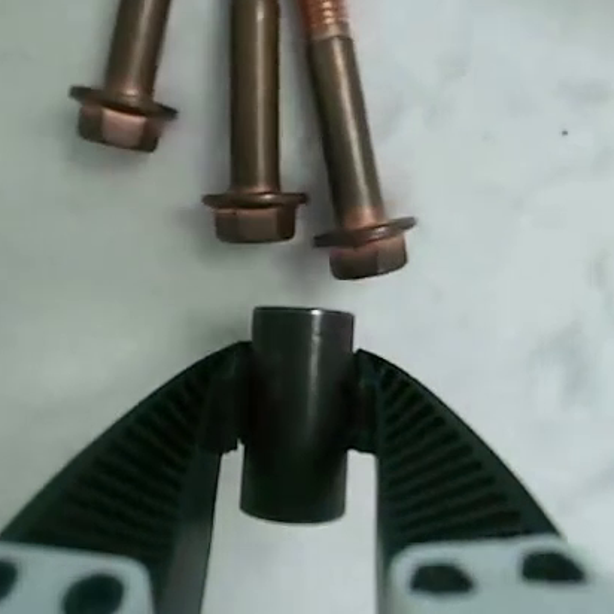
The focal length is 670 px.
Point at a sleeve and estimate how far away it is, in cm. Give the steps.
Position in the image: (294, 443)
Endpoints: (292, 523), (308, 307)
Size in the image = sqrt((308 - 292)**2 + (523 - 307)**2) = 217 px
Physical size ~ 3.7 cm
Depth = focal length * physical size / size in the image = 670 * 3.7 / 217 = 11.4 cm
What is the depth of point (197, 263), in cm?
14.7
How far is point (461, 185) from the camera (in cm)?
14.3
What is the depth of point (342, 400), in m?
0.117
